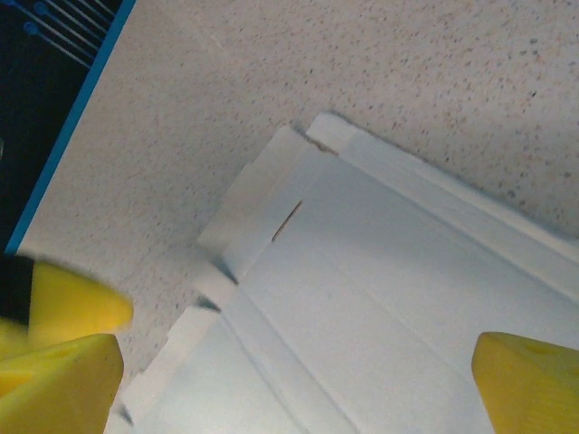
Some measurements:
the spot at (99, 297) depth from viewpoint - 21.0cm
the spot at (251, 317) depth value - 27.4cm
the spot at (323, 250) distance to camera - 26.0cm
